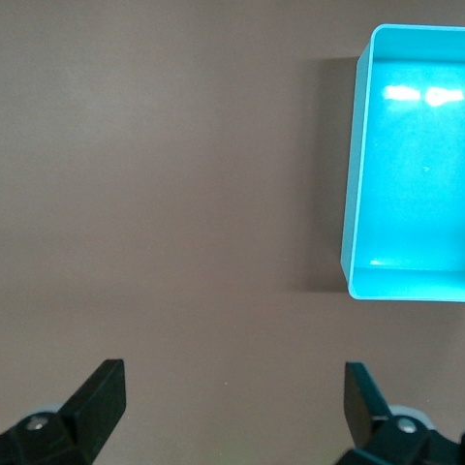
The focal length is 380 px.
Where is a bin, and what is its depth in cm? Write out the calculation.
Position in the image: (357, 174)
Edges: (451, 301), (460, 27)
Size in pixels = sqrt((460 - 451)**2 + (301 - 27)**2) = 274 px
Actual size ~ 31.8 cm
Depth = focal length * actual size / size in pixels = 380 * 31.8 / 274 = 44.1 cm
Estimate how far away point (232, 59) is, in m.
0.506
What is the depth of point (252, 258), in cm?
56.9
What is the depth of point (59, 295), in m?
0.584
